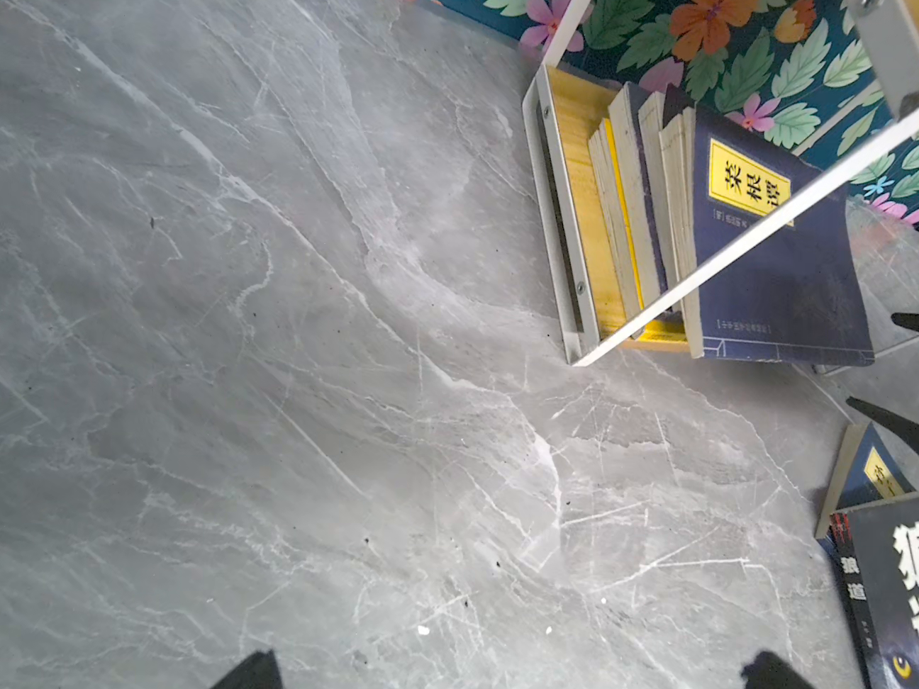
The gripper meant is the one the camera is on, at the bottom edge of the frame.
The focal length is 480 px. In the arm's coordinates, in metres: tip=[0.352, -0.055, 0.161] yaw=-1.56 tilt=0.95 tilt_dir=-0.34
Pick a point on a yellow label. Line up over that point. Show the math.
Yellow label: at (749, 186)
Spot straight below the gripper: (370, 656)
Offset right in the image ≈ 0.184 m
Offset up in the image ≈ 0.246 m
Image right, in the arm's axes = (cos(yaw), sin(yaw)) = (cos(-1.56), sin(-1.56)) = (0.011, -1.000)
Image up, in the arm's axes = (-sin(yaw), cos(yaw)) = (1.000, 0.011)
Move = offset right * image right + offset up * image up = 0.184 * (0.011, -1.000) + 0.246 * (1.000, 0.011) = (0.248, -0.181) m
Target = tip + move = (0.352, -0.055) + (0.248, -0.181) = (0.600, -0.236) m
Distance to move = sqrt(0.248^2 + (-0.181)^2) = 0.307 m
Lined up to begin with (within 0.02 m)? 0.307 >= 0.02, so no
